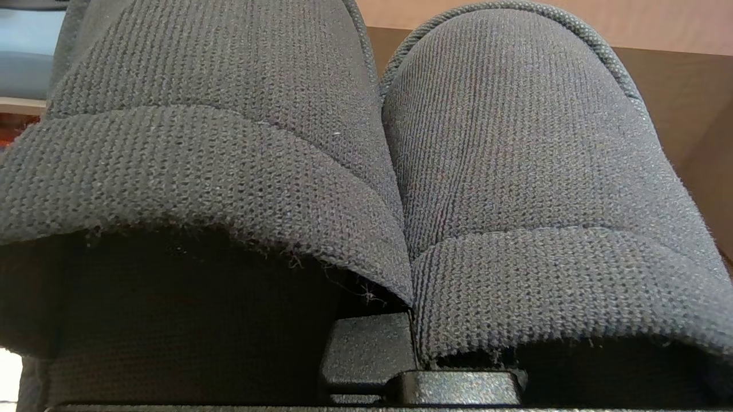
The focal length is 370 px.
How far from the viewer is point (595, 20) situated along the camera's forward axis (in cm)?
47.9

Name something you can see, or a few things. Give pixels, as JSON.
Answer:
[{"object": "slippers", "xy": [367, 142]}]

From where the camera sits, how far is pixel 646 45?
0.504 m

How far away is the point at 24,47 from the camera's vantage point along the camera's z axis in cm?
59.9

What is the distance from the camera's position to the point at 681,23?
1.581 ft

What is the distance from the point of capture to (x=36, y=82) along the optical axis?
0.622 m

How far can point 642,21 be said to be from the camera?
484 millimetres
